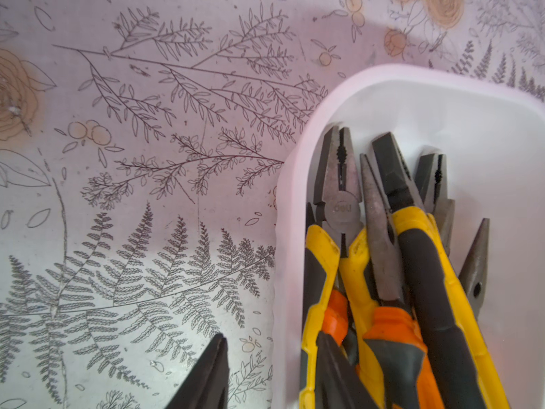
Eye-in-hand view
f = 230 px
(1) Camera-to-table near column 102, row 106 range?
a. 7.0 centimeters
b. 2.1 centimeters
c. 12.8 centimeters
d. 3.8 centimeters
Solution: c.
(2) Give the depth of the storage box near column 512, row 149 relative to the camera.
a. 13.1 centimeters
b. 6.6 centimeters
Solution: a.
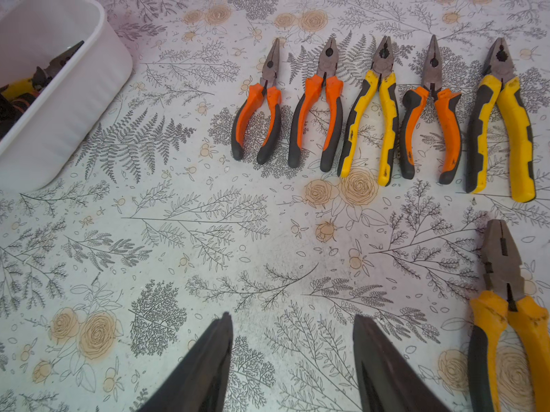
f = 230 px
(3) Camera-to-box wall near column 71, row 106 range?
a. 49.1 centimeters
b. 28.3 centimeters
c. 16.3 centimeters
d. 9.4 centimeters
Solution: b.
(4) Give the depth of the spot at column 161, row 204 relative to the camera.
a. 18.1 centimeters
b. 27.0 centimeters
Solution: b.
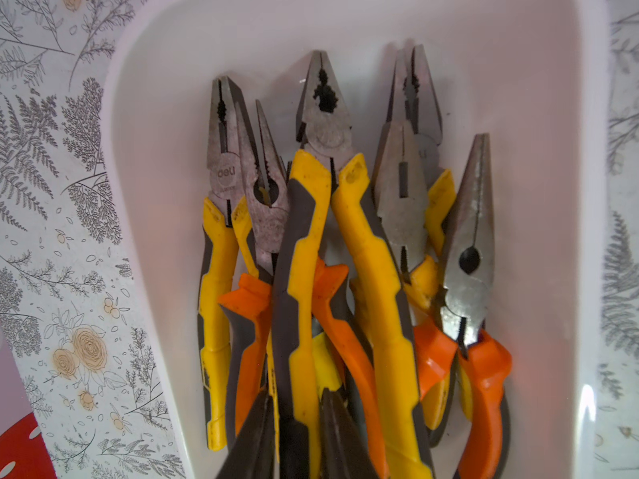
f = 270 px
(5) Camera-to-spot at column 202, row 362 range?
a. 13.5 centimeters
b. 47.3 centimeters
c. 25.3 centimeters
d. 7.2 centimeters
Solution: a.
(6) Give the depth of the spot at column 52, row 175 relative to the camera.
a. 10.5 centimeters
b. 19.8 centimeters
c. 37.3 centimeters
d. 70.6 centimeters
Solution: b.
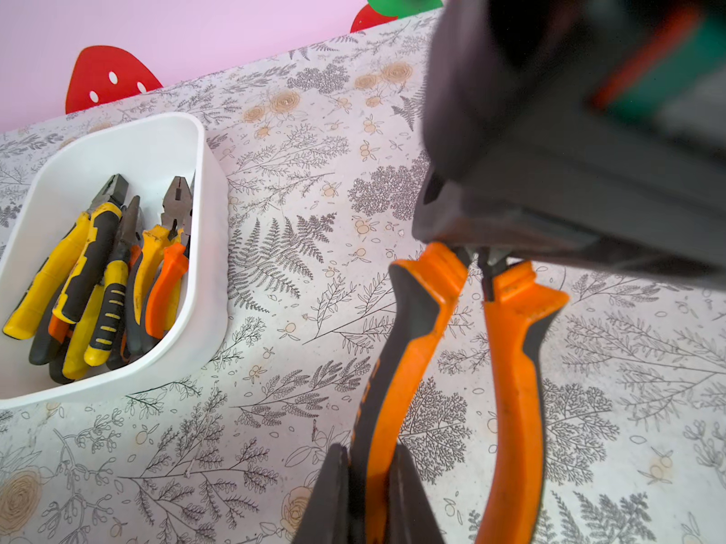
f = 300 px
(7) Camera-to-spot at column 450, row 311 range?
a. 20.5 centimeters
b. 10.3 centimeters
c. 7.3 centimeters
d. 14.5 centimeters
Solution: c.
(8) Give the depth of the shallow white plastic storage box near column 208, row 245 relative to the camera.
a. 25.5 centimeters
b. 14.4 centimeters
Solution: a.
